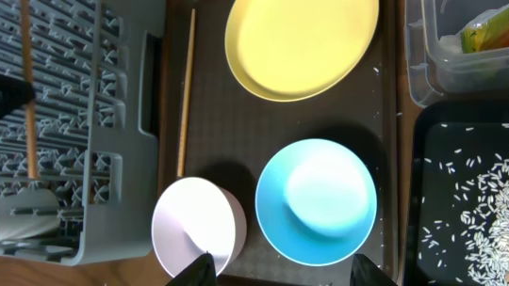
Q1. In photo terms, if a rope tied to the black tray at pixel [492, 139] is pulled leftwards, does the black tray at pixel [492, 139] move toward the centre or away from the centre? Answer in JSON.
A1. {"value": "toward the centre"}

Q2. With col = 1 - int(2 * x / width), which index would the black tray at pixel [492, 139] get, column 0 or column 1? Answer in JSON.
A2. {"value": "column 0"}

